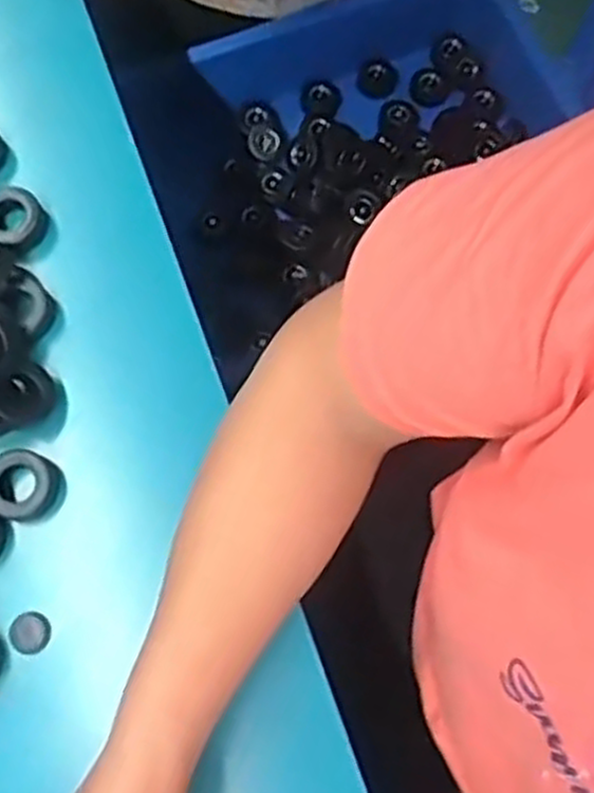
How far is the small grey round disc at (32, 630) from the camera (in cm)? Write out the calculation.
Opposite edges: (30, 611), (30, 655)
Real size ≈ 2.3 cm
Size in pixels = 655 − 611 = 44 px
Focal length ≈ 830 px
Distance = focal length × real size ÷ size in pixels = 830 × 2.3 ÷ 44 = 43.4 cm
